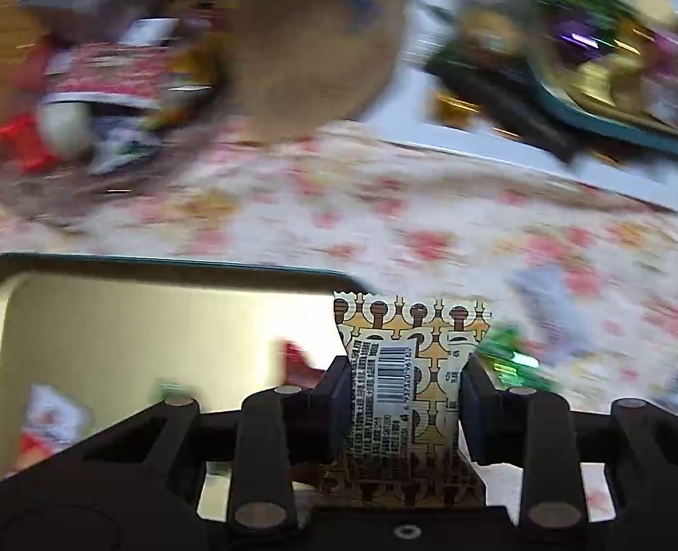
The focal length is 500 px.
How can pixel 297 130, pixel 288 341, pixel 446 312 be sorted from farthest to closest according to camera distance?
pixel 297 130
pixel 288 341
pixel 446 312

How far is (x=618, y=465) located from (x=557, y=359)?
0.740 ft

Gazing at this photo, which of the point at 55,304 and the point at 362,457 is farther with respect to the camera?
the point at 55,304

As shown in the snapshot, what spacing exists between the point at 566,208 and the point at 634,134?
0.072 meters

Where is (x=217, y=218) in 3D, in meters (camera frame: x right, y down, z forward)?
(-0.081, -0.037, 0.321)

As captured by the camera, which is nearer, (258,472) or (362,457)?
(258,472)

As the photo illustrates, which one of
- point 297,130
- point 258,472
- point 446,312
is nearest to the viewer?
point 258,472

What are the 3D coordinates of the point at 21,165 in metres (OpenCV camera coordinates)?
(-0.251, -0.080, 0.327)

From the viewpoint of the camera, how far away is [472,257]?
0.312 meters

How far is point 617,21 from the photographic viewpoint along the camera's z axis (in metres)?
0.274

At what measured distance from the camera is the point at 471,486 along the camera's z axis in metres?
0.136

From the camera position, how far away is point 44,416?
29.0cm

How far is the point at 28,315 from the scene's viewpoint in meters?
0.314

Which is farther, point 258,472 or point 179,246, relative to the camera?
point 179,246

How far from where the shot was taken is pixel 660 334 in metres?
0.284

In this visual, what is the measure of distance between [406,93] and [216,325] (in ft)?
0.669

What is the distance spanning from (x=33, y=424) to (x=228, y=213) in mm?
204

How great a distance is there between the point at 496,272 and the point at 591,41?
17.0 cm

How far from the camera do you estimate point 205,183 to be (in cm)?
31.8

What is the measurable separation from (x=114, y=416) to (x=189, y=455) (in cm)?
24.6

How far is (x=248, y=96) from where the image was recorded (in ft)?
0.999

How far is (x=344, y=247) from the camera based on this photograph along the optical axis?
1.049 feet

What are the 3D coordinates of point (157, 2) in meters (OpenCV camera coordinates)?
(-0.156, -0.217, 0.344)
